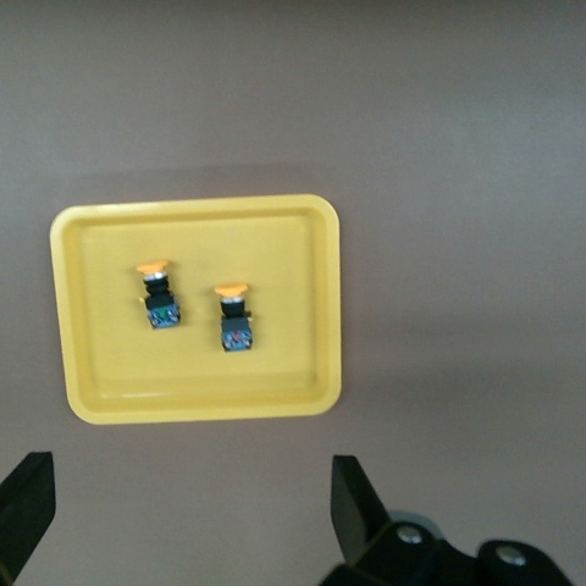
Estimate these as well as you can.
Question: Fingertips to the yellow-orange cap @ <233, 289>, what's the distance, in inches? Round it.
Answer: 16 inches.

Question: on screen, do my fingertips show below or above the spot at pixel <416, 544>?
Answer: Above.

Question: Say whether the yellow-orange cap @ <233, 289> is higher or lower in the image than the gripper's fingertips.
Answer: Higher.

